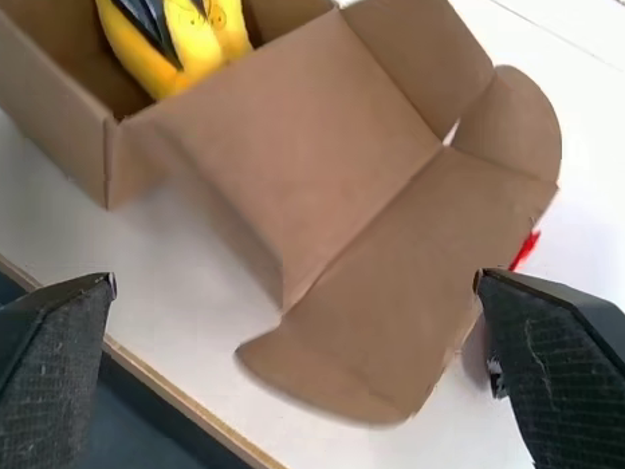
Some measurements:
The camera sees the surface at (228,276) at a depth of 9 in.
The camera sees the surface at (223,318) at a depth of 9 in.
The camera sees the surface at (267,331) at a depth of 9 in.
The camera sees the surface at (181,308) at a depth of 9 in.
The camera sees the surface at (59,461) at a depth of 3 in.
The camera sees the surface at (225,221) at a depth of 8 in.
Measured from the camera, the surface at (444,221) is 10 in away.
The surface at (228,276) lies at a distance from the surface at (181,308) of about 1 in.
